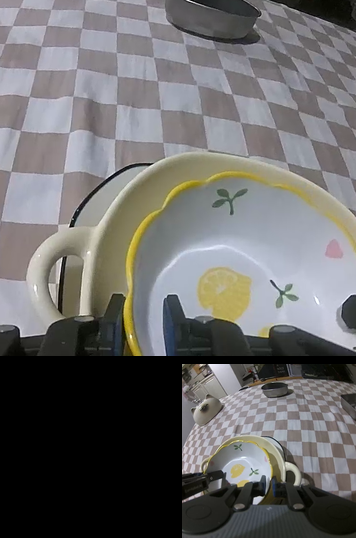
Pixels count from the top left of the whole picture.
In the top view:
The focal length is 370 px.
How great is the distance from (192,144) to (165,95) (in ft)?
0.20

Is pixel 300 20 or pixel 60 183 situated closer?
pixel 60 183

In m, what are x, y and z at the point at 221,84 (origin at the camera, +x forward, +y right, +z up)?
(0.368, 0.046, 0.097)

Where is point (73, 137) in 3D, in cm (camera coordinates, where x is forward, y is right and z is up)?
(27.1, -7.9, 3.2)

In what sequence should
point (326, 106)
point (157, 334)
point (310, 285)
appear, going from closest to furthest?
point (157, 334)
point (310, 285)
point (326, 106)

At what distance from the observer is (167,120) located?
31.2 cm

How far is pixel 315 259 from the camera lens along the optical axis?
0.20m

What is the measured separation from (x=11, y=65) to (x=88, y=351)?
296 millimetres

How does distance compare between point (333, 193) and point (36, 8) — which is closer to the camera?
point (333, 193)

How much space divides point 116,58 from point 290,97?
0.627 ft

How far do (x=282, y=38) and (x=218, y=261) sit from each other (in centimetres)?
40.2

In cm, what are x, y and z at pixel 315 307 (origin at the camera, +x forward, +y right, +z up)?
(19.3, 8.2, -7.3)

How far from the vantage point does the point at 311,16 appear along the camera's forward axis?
0.59 metres

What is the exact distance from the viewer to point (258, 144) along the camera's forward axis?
326mm

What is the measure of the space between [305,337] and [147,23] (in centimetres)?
39.8

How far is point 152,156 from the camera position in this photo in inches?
11.10

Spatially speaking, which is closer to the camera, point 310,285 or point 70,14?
point 310,285

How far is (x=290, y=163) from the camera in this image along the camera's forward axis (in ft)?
1.06

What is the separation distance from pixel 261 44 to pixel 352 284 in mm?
350

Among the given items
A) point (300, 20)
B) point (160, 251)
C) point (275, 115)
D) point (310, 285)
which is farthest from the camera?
point (300, 20)

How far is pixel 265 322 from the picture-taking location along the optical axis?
0.600ft

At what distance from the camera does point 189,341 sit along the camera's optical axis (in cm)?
9.9

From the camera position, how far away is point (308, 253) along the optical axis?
205mm
